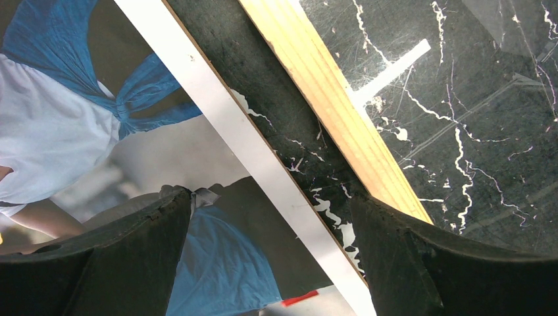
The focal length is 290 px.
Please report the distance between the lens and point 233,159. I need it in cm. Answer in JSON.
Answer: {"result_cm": 14}
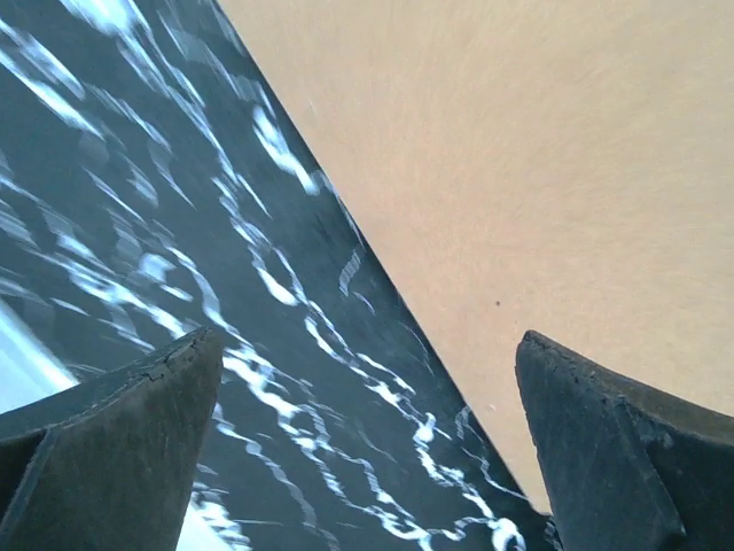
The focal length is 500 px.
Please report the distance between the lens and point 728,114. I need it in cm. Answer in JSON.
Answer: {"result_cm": 17}
